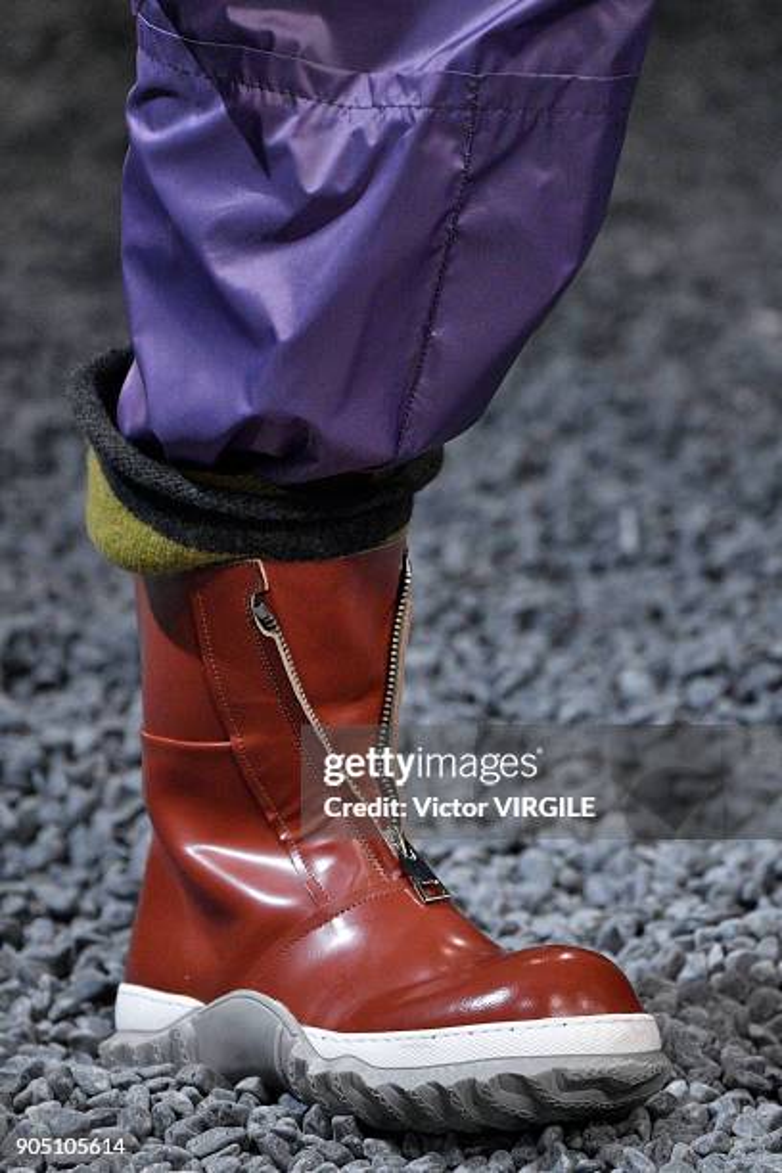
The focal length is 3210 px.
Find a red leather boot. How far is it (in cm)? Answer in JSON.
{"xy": [330, 903], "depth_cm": 174.6}
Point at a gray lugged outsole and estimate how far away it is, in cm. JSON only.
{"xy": [393, 1091], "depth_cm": 166.3}
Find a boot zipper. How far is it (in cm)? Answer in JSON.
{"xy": [384, 733], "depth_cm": 179.4}
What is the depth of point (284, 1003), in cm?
173.7
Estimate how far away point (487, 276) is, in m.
1.641
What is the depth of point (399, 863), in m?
1.767
